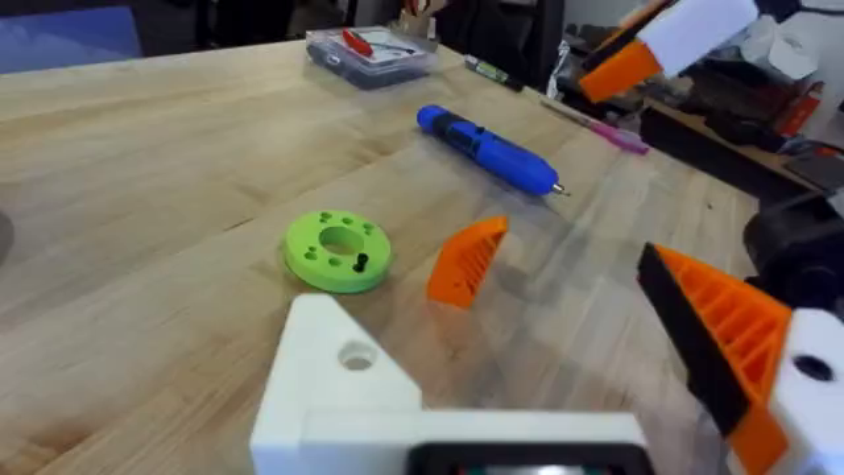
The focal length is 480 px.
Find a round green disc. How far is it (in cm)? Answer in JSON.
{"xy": [332, 242], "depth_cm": 41.6}
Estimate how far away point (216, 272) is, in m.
0.361
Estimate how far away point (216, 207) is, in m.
0.418
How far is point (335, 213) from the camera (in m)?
0.426
